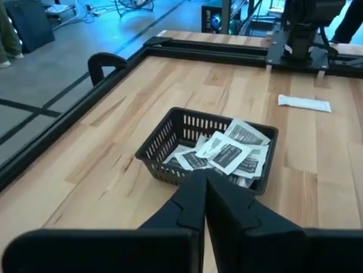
Question: What distance is there between the surface at (x=74, y=136) and the black tray at (x=166, y=136) (inches)? Roughly is fine. Don't use digits.
Answer: Seven inches.

Question: How far away from the viewer does the black tray at (x=166, y=136) sit (inches)? Roughly is fine. Don't use digits.
Answer: Fourteen inches.

Question: Calculate the distance from the surface at (x=288, y=106) to the surface at (x=38, y=47). Give it in inches. Roughly is fine. Don't use digits.
Answer: One hundred forty-three inches.

Question: Who's farther from the camera here, the surface at (x=38, y=47) or the surface at (x=3, y=217)?
Answer: The surface at (x=38, y=47).

Question: In this image, which is closer: the surface at (x=288, y=106) or the surface at (x=321, y=160)?
Answer: The surface at (x=321, y=160).

